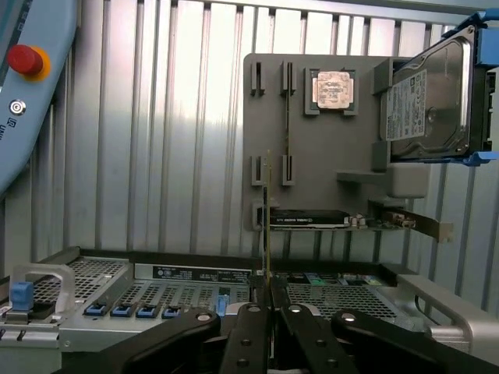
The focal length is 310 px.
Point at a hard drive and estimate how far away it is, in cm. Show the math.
Pixel: (435, 113)
Edge pixels: (437, 44), (437, 158)
Span in the image = 158 - 44 = 114 px
Physical span ≈ 10.4 cm
Depth = focal length × physical span / span in the image = 310 × 10.4 / 114 = 28.3 cm
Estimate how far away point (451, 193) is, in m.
0.401
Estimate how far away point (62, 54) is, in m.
0.331
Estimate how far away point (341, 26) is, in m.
0.380
